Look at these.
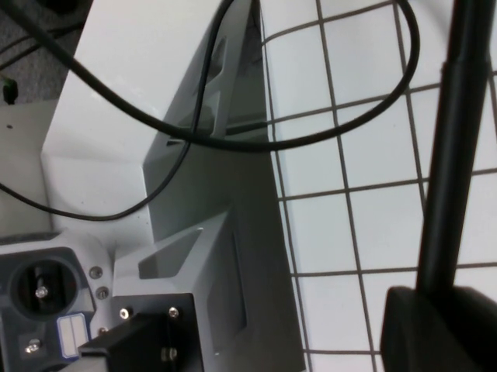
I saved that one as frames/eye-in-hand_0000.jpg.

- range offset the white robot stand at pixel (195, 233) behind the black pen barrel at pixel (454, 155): 389 mm
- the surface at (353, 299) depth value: 300 mm
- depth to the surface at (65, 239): 422 mm
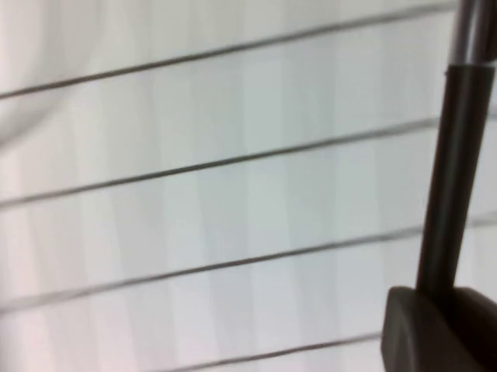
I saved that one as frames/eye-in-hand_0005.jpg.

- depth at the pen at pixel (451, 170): 106 mm
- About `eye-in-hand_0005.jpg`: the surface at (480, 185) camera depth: 198 mm
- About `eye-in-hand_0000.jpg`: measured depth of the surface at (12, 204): 504 mm
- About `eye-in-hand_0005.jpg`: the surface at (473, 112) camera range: 104 mm
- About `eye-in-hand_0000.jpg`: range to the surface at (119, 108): 409 mm
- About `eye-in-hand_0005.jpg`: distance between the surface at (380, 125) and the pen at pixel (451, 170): 93 mm
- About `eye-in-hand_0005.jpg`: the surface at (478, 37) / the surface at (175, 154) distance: 135 mm
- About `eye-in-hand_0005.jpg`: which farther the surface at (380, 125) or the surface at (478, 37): the surface at (380, 125)
